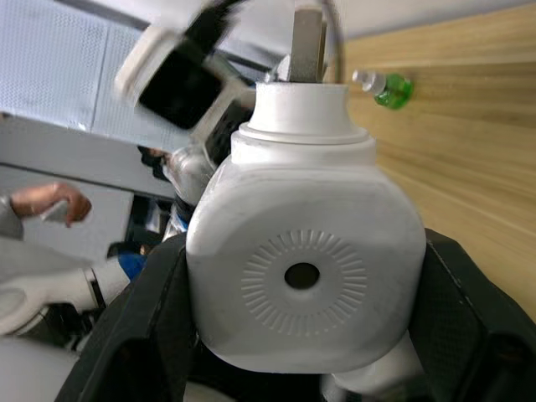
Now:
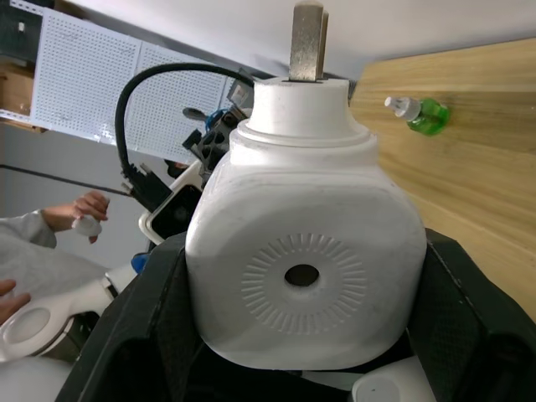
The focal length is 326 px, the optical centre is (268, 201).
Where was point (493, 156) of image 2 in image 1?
[451, 125]
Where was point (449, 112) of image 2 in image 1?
[412, 86]
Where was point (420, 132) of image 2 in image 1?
[387, 107]
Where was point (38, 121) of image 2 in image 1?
[1, 106]
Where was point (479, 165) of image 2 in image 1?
[439, 134]
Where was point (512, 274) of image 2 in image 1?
[467, 232]
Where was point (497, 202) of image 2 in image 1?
[454, 168]
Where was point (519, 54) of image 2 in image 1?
[474, 28]
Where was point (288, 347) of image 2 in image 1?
moved
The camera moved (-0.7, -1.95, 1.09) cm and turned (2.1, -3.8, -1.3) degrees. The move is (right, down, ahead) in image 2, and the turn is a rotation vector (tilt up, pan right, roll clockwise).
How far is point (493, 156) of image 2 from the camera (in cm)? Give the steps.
Same point in image 1: (451, 125)
Lens distortion: small
Without the rotation = (451, 125) rotated by (-2.1, 3.8, 1.3) degrees = (481, 139)
Disparity in y = 139 - 156 = -17 px
Pixels from centre = 139 - 201 = -62 px
Depth = (focal length × move down - pixels from centre × move ahead) / disparity = (326 × (-1.95) - (-62) × 1.09) / (-17) = (-635.7 - (-67.58)) / (-17) = -568.12 / (-17) = 33.4 cm
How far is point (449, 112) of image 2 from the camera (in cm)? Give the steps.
Same point in image 1: (412, 86)
Lens distortion: small
Without the rotation = (412, 86) rotated by (-2.1, 3.8, 1.3) degrees = (439, 99)
Disparity in y = 99 - 112 = -13 px
Pixels from centre = 99 - 201 = -102 px
Depth = (focal length × move down - pixels from centre × move ahead) / disparity = (326 × (-1.95) - (-102) × 1.09) / (-13) = (-635.7 - (-111.18)) / (-13) = -524.52 / (-13) = 40.3 cm
